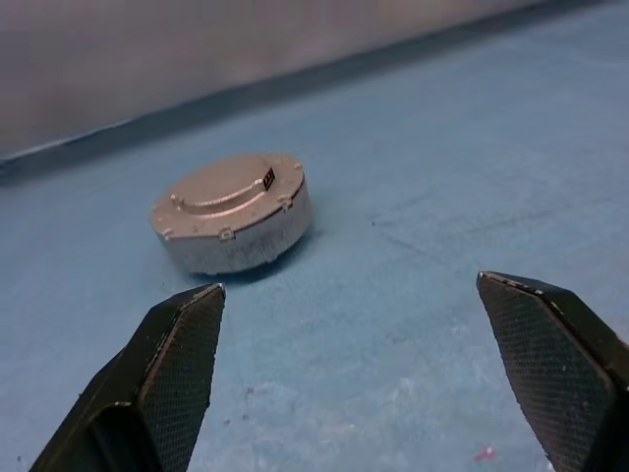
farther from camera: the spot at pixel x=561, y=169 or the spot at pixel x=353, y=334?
The spot at pixel x=561, y=169.

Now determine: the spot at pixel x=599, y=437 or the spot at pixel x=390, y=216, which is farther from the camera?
The spot at pixel x=390, y=216.

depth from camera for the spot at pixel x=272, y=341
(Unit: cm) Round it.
20 centimetres.

